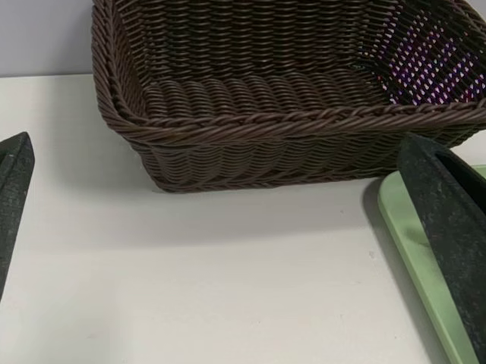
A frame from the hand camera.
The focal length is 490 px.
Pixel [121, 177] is 0.0 inches above the tabletop.
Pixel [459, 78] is 2.6 inches above the tabletop.
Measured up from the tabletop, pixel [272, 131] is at 3.9 inches.
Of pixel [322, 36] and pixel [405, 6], pixel [322, 36] is lower.
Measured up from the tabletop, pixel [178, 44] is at 1.8 inches.
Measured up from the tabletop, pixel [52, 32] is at 1.9 inches.
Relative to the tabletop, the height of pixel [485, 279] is 8.8 inches.
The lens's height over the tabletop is 11.8 inches.
